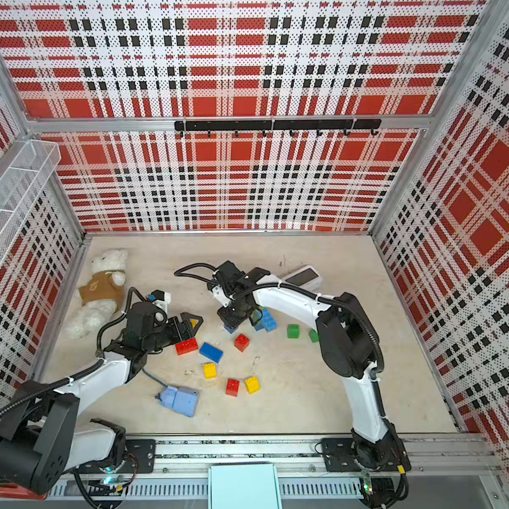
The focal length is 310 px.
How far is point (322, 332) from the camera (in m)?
0.535
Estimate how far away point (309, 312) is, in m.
0.567
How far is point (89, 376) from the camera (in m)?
0.524
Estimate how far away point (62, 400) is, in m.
0.443
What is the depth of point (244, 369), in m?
0.888
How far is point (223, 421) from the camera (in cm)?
80.1
